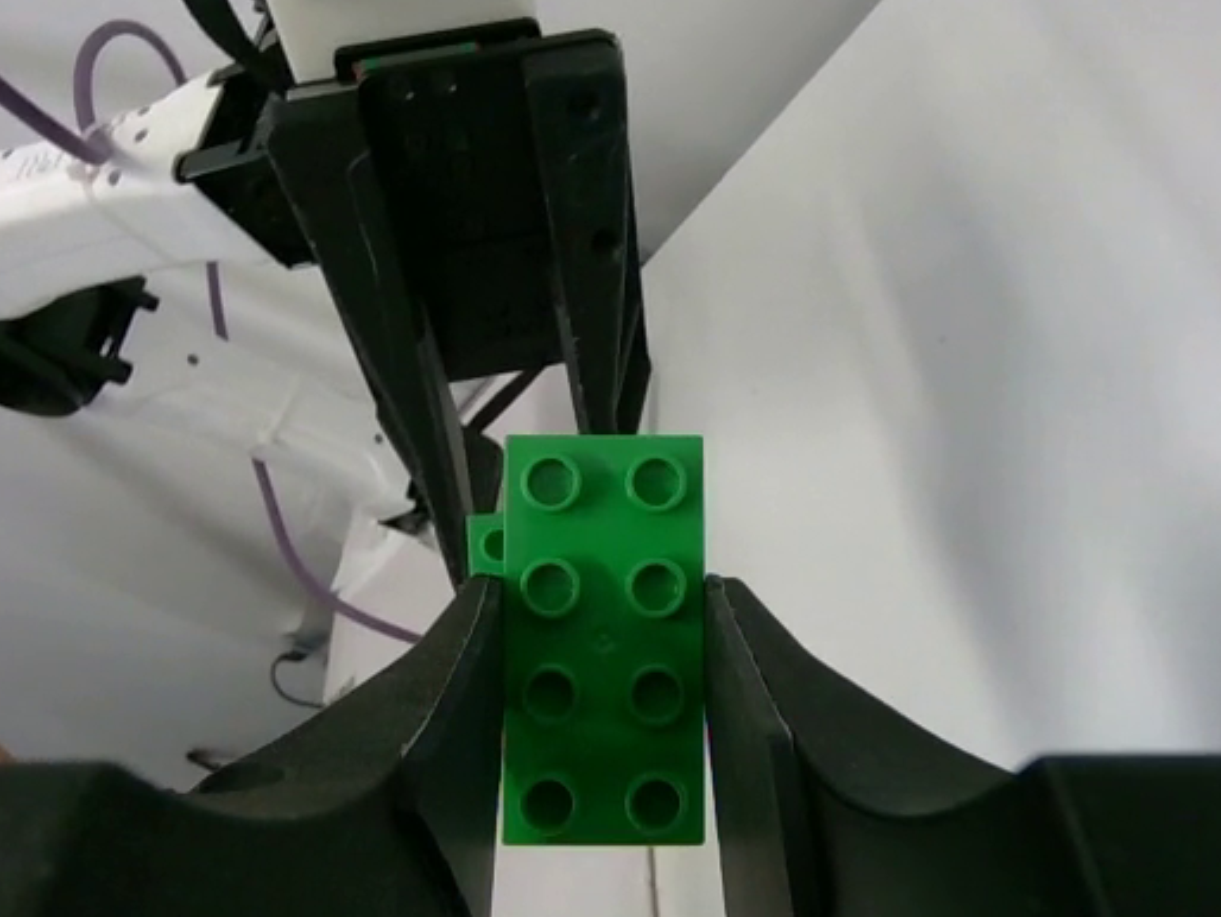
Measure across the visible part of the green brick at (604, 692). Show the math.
Actual span ~ 6.4 cm
Opposite edges: (604, 438), (604, 844)
Span in pixels = 844 - 438 = 406 px
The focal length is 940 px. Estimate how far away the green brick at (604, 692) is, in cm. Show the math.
Depth = focal length * actual span / span in pixels = 940 * 6.4 / 406 = 14.8 cm
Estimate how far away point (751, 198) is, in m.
0.712
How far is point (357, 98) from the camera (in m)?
0.205
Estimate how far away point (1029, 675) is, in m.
0.388
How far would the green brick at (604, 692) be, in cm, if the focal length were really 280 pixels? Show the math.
Depth = focal length * actual span / span in pixels = 280 * 6.4 / 406 = 4.4 cm
